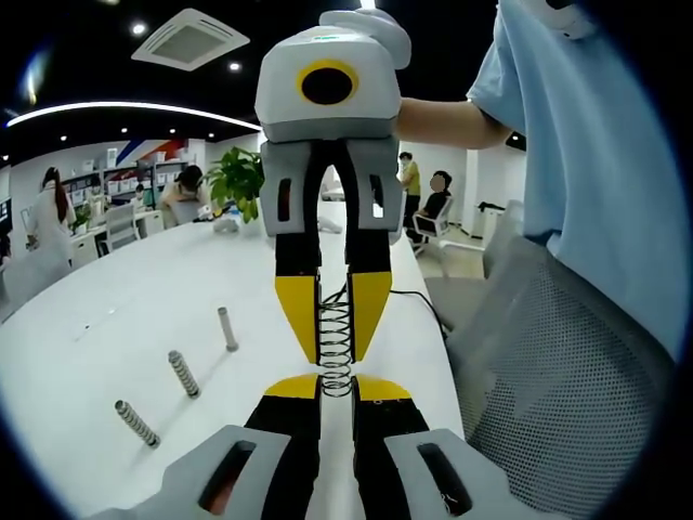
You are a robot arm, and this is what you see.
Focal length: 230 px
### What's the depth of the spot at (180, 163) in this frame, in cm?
423.3 cm

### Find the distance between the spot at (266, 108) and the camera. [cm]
8.9 cm

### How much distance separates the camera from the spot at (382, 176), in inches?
4.7 in

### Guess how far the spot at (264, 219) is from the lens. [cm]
11.6 cm

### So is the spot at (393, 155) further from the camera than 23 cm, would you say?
no

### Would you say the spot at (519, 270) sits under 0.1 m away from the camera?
no

